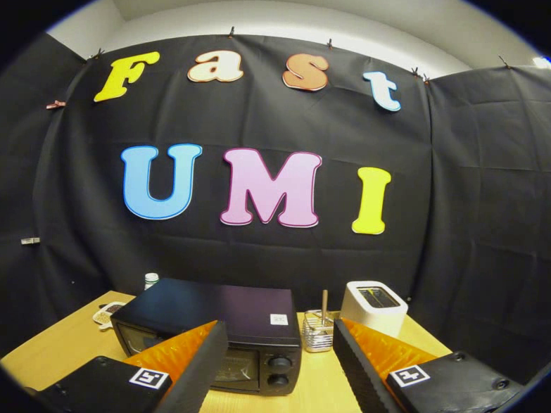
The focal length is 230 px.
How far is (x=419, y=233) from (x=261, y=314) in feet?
3.04

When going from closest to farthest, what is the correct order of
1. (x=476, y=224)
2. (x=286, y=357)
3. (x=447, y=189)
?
(x=286, y=357)
(x=476, y=224)
(x=447, y=189)

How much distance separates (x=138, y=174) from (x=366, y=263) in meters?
1.01

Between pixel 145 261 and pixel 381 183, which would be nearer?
pixel 145 261

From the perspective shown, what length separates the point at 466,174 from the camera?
78.4cm

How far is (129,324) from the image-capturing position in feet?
0.92

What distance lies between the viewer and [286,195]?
85.4 centimetres

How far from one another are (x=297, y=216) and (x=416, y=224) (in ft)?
1.93

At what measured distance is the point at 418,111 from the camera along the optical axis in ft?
3.17

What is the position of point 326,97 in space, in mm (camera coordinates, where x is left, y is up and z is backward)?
(-217, 561, -902)

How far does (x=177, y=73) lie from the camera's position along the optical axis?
772 mm

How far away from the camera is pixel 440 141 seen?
926mm

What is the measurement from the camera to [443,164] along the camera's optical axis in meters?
0.91

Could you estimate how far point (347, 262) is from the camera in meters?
0.88

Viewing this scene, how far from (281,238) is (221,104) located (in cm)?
64.7

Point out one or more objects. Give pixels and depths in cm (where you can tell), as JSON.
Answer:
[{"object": "small bottle", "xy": [150, 280]}, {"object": "metal wire basket", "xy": [318, 330]}, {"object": "black toaster oven", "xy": [240, 313], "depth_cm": 36.5}, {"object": "white slot toaster", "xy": [374, 307], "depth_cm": 45.4}]

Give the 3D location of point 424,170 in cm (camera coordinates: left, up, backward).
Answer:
(-72.5, 22.0, -95.2)

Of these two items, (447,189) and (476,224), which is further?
(447,189)
